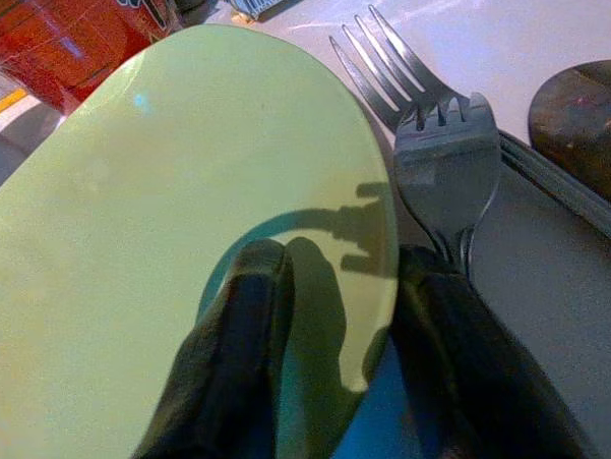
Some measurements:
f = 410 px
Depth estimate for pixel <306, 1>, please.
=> ~221 millimeters
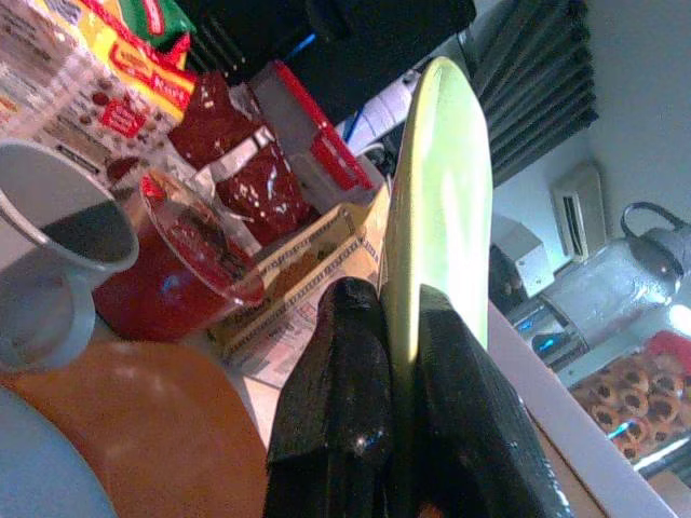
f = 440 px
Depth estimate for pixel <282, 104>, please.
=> ~462 millimeters
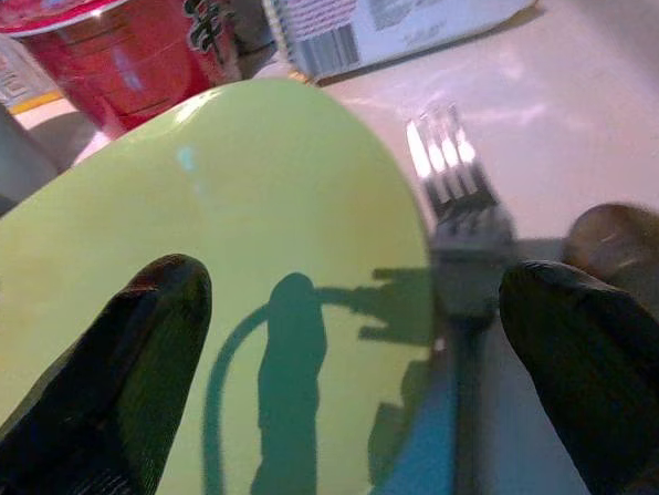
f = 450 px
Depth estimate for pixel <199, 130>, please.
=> ~232 millimeters
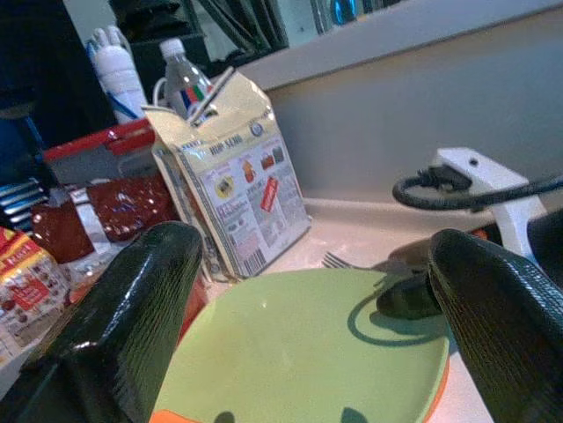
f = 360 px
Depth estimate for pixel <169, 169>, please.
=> ~413 millimeters
